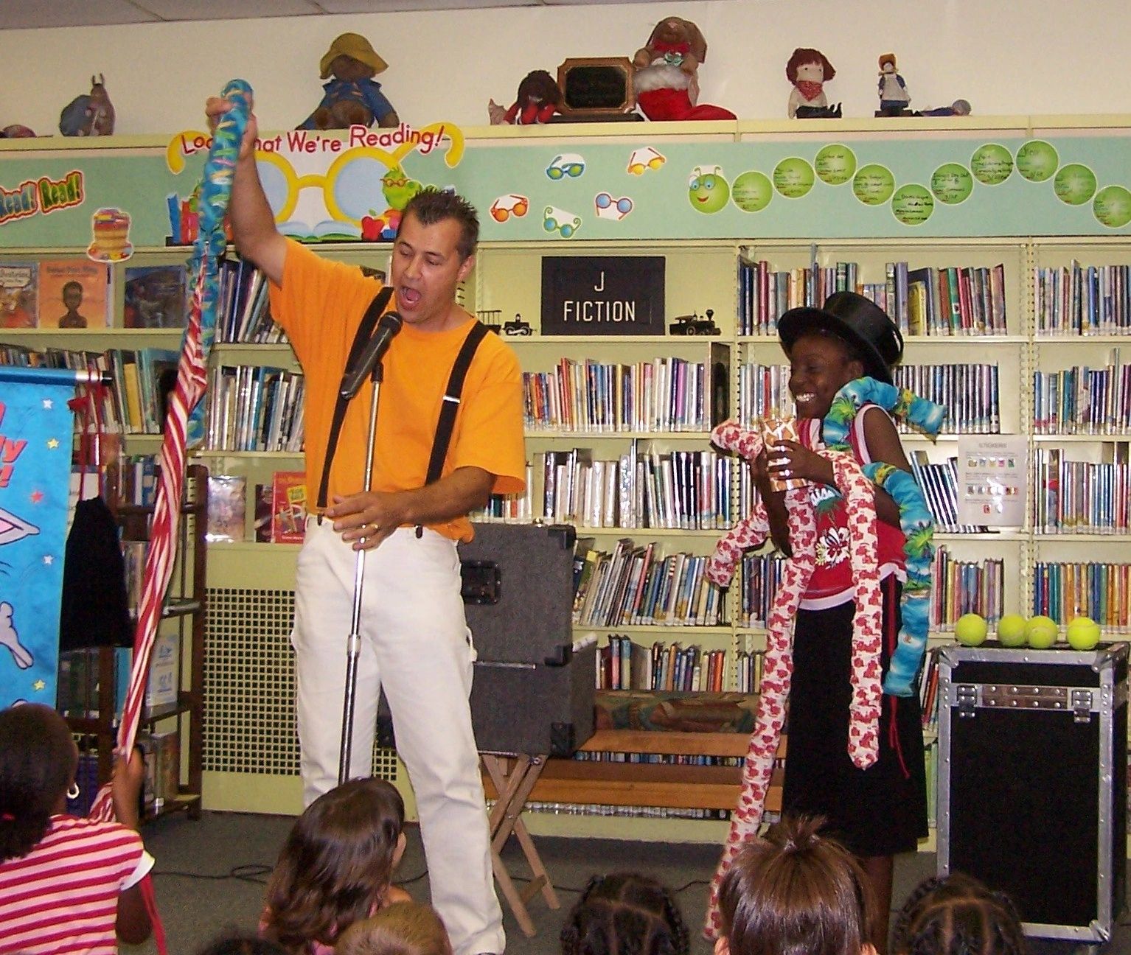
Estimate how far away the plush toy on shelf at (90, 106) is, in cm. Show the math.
Endpoints: (98, 74), (98, 136)
Actual span ≈ 24.8 cm
Apparent span = 136 − 74 = 62 px
Focal length ≈ 1290 px
Distance = focal length × actual span ÷ apparent span = 1290 × 24.8 ÷ 62 = 516.0 cm
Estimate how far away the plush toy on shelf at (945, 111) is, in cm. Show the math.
Endpoints: (918, 112), (971, 111)
Actual span ≈ 18.9 cm
Apparent span = √((971 − 918)² + (112 − 111)²) = 53 px
Distance = focal length × actual span ÷ apparent span = 1290 × 18.9 ÷ 53 = 460.0 cm
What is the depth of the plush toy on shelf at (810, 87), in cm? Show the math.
Endpoints: (813, 49), (813, 117)
Actual span ≈ 25.5 cm
Apparent span = 117 − 49 = 68 px
Distance = focal length × actual span ÷ apparent span = 1290 × 25.5 ÷ 68 = 483.8 cm
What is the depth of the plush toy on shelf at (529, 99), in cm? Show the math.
Endpoints: (488, 103), (561, 103)
Actual span ≈ 26.7 cm
Apparent span = 561 − 488 = 73 px
Distance = focal length × actual span ÷ apparent span = 1290 × 26.7 ÷ 73 = 471.8 cm
